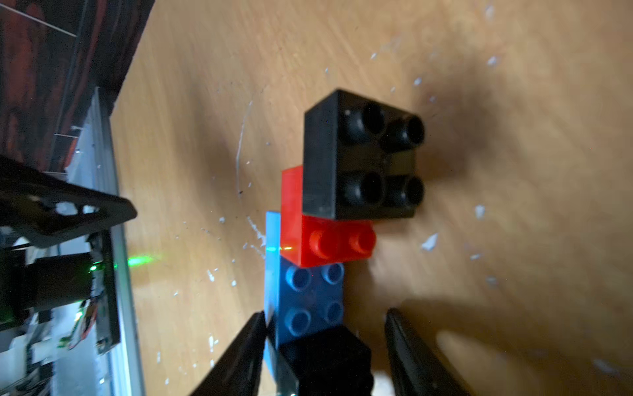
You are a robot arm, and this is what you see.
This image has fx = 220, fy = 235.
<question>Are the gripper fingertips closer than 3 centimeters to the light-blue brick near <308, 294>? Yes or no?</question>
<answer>yes</answer>
